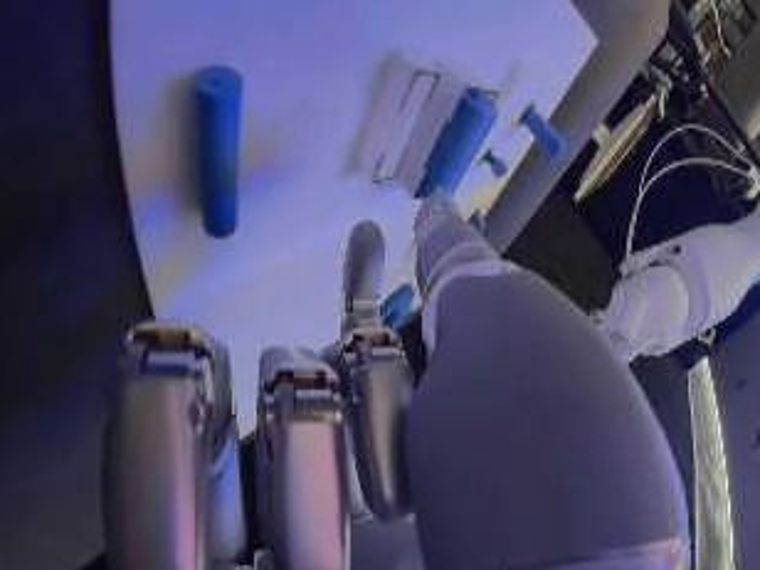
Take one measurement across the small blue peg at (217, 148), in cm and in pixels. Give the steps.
Actual size: about 4.9 cm
Edge pixels: (217, 67), (217, 238)
Size in pixels = 238 - 67 = 171 px
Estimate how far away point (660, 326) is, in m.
0.326
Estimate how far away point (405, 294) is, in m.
0.382
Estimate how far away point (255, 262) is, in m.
0.156
